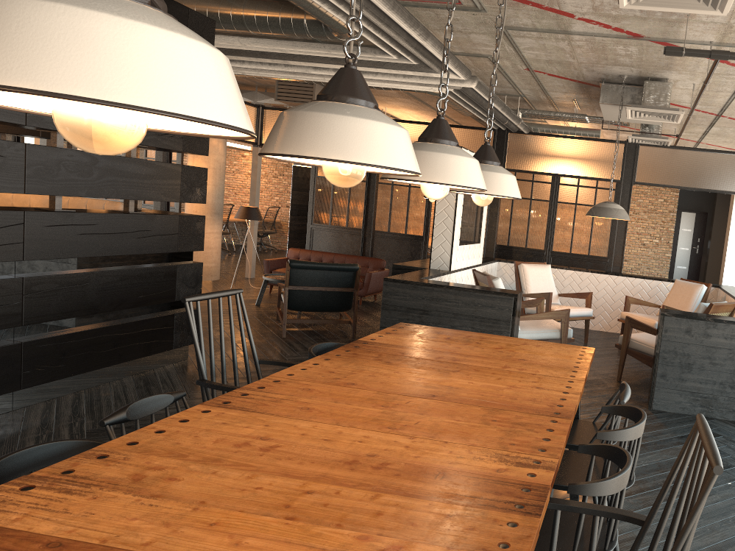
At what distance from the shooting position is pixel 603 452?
6.60ft

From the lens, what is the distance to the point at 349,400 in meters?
2.23

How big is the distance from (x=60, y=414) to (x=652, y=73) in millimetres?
5671

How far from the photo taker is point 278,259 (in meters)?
9.66

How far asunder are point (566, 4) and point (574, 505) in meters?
4.02

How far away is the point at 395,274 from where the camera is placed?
671cm

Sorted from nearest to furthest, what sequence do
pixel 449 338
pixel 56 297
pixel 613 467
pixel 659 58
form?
pixel 613 467 → pixel 449 338 → pixel 56 297 → pixel 659 58

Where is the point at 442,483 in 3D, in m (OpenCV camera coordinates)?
(0.19, 0.53, 1.57)

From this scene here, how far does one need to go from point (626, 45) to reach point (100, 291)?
178 inches

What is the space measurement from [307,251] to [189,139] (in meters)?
4.43

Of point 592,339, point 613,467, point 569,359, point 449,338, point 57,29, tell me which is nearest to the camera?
point 57,29

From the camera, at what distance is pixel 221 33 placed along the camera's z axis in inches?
298

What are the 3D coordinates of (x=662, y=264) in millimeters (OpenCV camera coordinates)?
(6389, -264, 12498)

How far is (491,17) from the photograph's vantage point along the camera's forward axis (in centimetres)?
511

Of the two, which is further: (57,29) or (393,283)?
(393,283)

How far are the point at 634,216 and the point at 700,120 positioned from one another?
203 inches

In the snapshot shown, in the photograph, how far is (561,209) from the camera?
32.2 feet

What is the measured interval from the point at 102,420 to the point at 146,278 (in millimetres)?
3036

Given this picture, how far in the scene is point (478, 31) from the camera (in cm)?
558

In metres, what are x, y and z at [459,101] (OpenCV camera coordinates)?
(1.05, -2.05, 7.28)

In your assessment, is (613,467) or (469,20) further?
(469,20)

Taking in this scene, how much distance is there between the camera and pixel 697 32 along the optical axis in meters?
4.41

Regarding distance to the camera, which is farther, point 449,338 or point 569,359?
point 449,338
